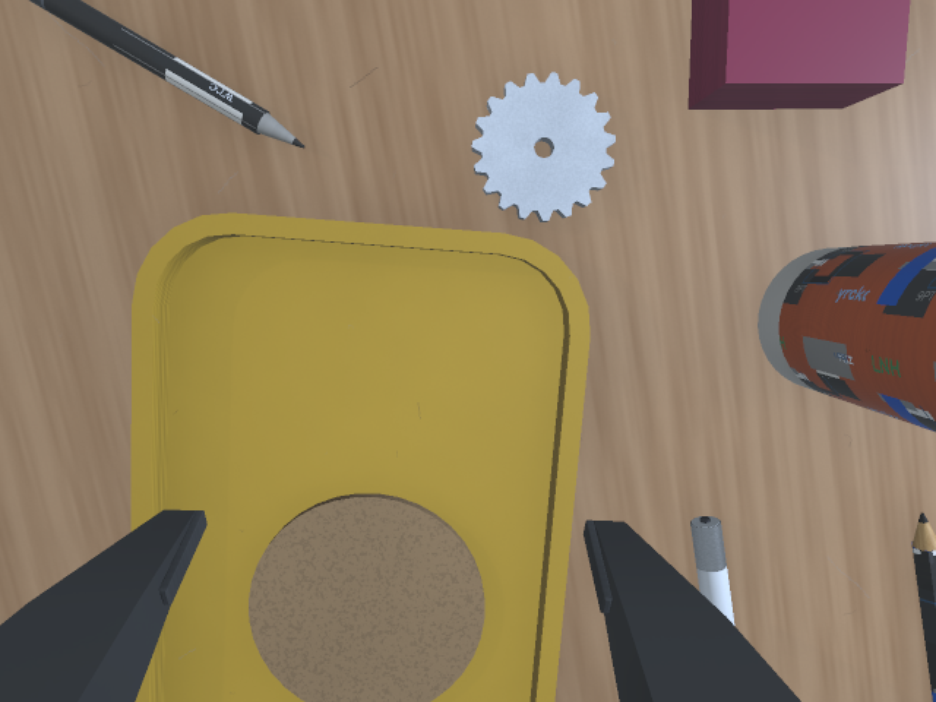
Q1. To get the tool pointing straight at the gear, which way do I go and by how much? Round it.
A1. right by 5 cm, up by 7 cm

Q2. Determine the vertical component, in the gripper camera image, of the battery's offset from the gripper's pointing line. Round it.
A2. down by 7 cm

Q3. my fingertips and the pen at (168, 68): how far apart? Round it.
A3. 16 cm

Q4. Which do the jaws come closer to, the point at (192, 688) or the tray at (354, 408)?
A4. the tray

Q5. I'm the arm. In my wrist camera, how far is the coaster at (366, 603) above or below where I'm pointing? Round it.
A5. down by 8 cm

Q6. distance left right from fingers to the coaster? Round it.
A6. left by 2 cm

Q7. To aim at the block, where should the TCP go, across and up or down? Round it.
A7. right by 11 cm, up by 9 cm

Q8. In the gripper's frame of reference, is the point at (471, 676) up or down from the jaws' axis, and how much? Round it.
A8. down by 11 cm

